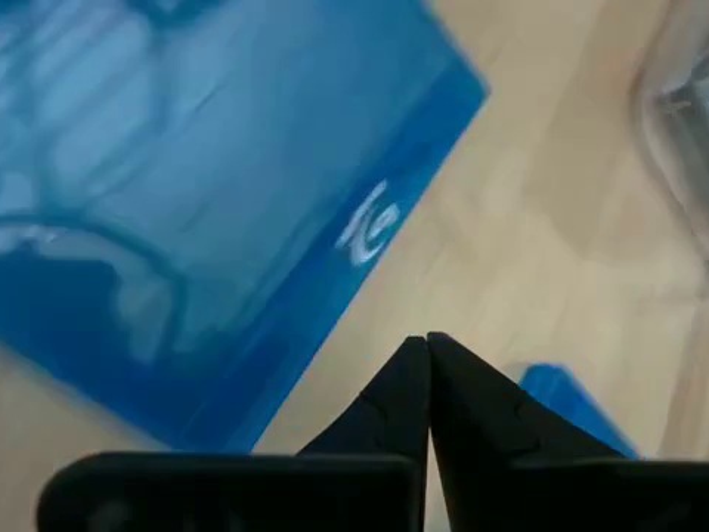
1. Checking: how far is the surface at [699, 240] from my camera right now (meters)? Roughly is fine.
approx. 0.26 meters
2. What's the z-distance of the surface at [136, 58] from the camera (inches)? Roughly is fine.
approx. 4 inches
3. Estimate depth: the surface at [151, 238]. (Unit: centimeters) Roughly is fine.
approx. 11 centimeters
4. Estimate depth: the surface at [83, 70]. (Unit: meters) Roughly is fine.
approx. 0.10 meters
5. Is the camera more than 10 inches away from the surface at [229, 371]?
no
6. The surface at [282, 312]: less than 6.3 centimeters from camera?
no
